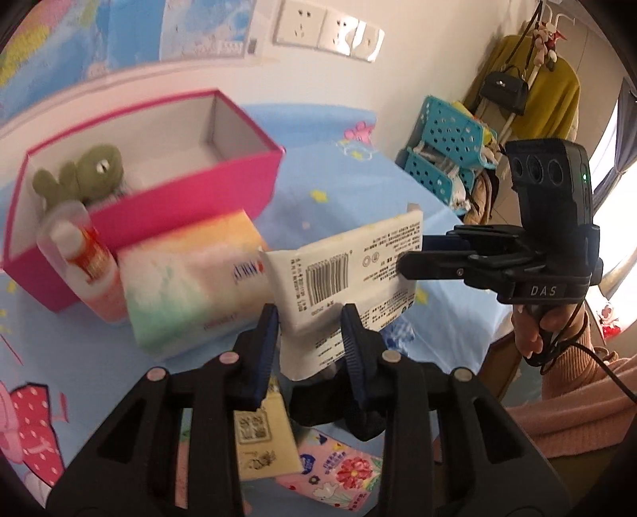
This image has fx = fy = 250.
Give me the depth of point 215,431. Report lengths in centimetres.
Close to 4.5 centimetres.

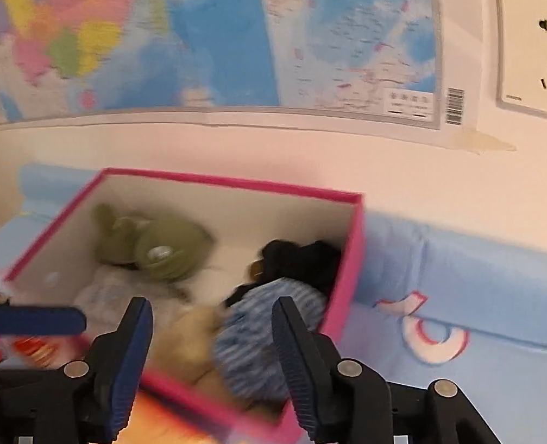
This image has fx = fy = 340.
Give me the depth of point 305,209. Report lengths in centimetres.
Close to 27.6 centimetres.

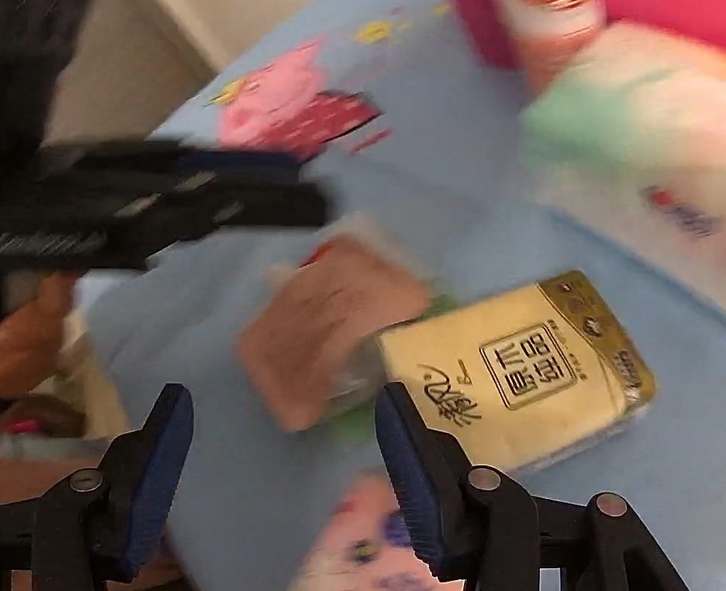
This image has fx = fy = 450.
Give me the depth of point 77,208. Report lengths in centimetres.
Close to 10.6 centimetres.

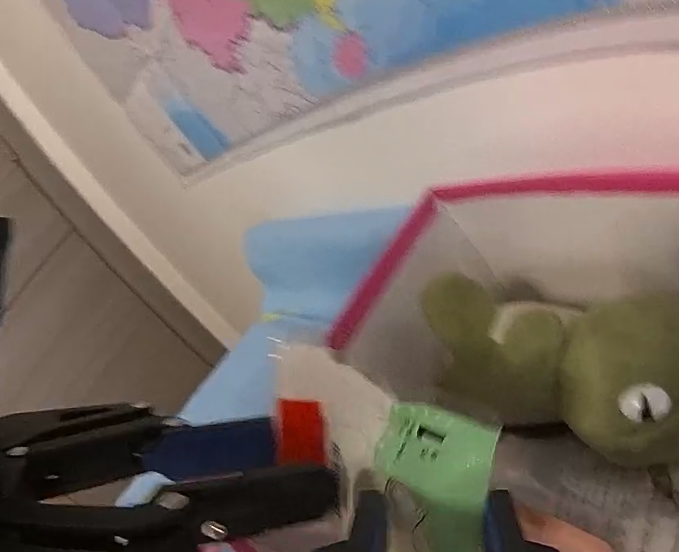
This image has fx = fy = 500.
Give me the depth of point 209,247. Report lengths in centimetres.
Close to 91.6 centimetres.

